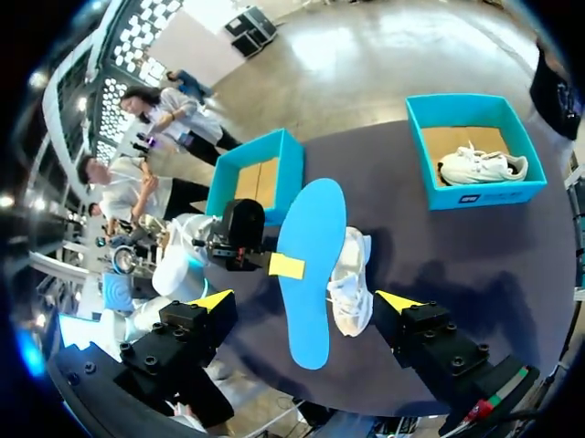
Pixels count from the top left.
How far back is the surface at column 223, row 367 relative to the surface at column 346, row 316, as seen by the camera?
31.5 cm
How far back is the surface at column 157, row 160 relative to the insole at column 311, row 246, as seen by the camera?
428.1 cm
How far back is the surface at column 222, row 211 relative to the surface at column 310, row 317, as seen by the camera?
56.1 cm
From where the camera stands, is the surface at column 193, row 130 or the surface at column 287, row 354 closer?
the surface at column 287, row 354
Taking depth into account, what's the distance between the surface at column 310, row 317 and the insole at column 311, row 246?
8.8 cm
